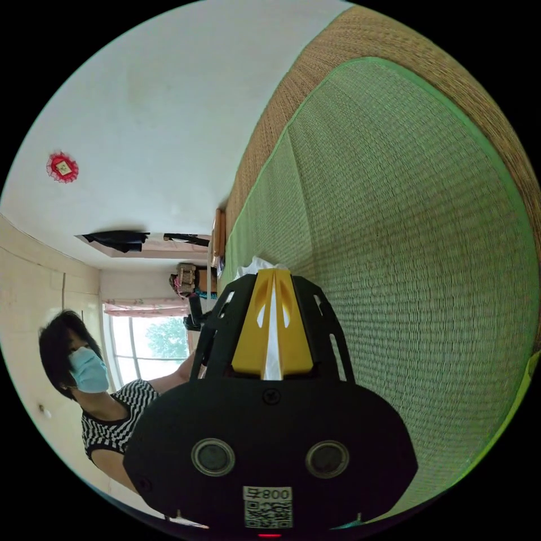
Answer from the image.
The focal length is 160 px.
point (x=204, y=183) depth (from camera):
0.735 m
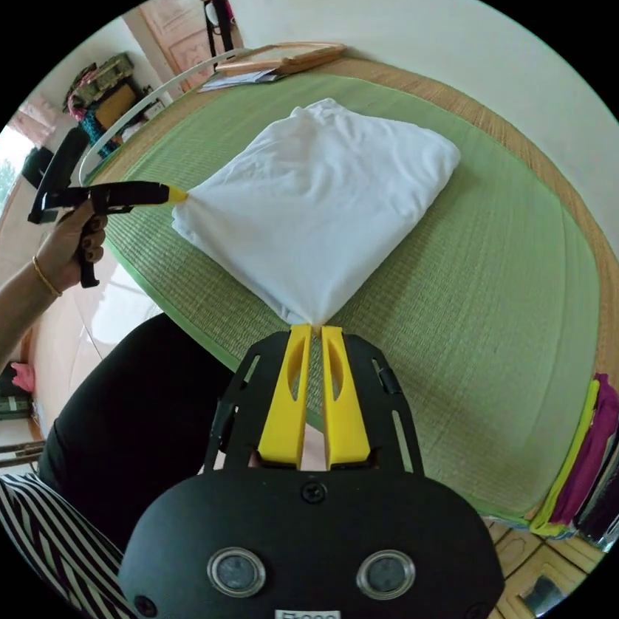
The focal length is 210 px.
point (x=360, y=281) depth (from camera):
0.259 m
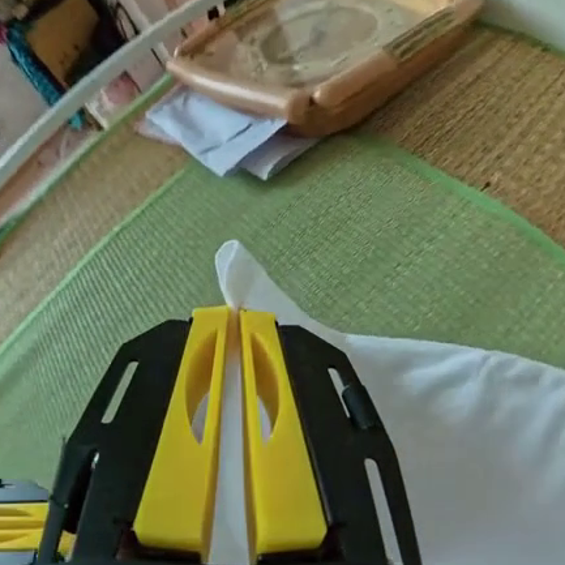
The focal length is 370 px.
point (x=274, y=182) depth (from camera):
0.448 m
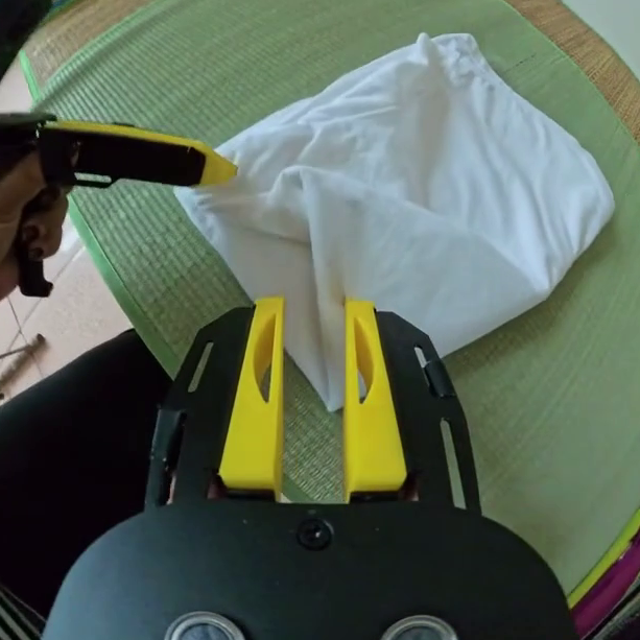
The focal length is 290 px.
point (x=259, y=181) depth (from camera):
0.261 m
